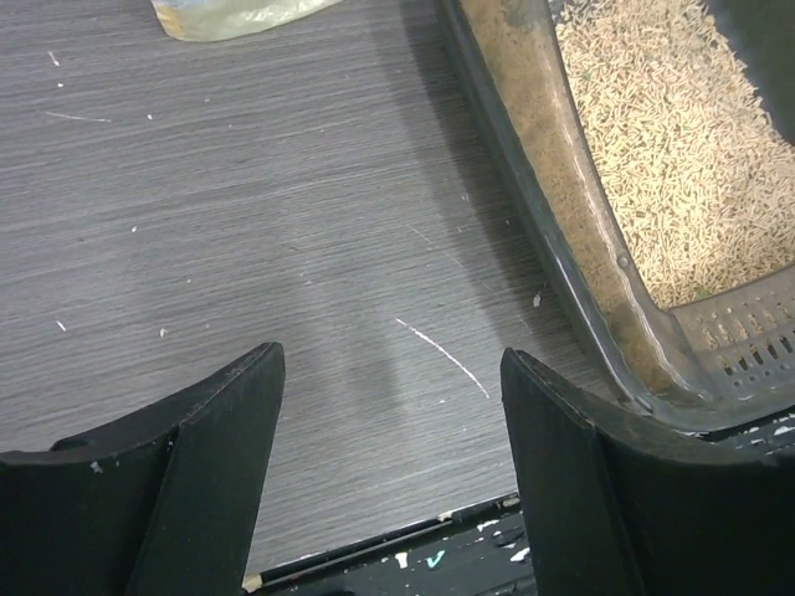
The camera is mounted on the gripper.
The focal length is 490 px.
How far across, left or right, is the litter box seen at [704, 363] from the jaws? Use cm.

16.2 centimeters to the right

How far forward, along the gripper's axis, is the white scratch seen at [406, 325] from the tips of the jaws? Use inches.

Approx. 4.0 inches

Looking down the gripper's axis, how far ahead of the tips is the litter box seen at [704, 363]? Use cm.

Approx. 5.2 centimeters

